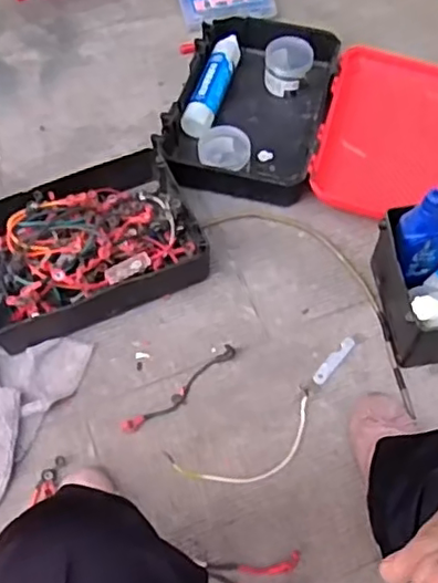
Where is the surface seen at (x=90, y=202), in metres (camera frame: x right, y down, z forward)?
(-0.195, -0.133, 1.014)

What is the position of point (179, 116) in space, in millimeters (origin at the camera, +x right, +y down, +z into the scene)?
(-64, -288, 1110)

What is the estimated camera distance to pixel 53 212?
1.00 m

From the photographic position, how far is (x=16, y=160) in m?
1.13

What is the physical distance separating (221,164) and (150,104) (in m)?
0.20

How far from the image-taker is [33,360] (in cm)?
92.6

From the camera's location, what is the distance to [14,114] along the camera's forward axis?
119.7 centimetres

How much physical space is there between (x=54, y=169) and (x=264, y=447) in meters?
0.58

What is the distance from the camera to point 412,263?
931 millimetres

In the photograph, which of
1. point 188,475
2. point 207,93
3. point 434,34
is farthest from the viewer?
point 434,34

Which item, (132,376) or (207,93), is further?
(207,93)

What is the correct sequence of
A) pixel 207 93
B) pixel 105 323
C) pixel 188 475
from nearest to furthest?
pixel 188 475
pixel 105 323
pixel 207 93

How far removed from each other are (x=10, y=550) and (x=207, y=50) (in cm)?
99.5

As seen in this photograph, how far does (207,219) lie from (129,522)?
2.326ft

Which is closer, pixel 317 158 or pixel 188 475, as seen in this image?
pixel 188 475

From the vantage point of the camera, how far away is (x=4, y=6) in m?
1.35

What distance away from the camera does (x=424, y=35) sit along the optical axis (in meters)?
1.31

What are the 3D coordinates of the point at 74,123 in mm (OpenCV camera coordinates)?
(-252, -293, 1181)

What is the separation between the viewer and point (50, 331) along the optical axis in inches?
36.60

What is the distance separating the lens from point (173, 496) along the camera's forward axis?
845 mm

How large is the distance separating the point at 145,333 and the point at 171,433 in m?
0.16

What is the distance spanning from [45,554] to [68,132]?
0.92 metres

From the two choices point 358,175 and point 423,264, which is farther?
point 358,175
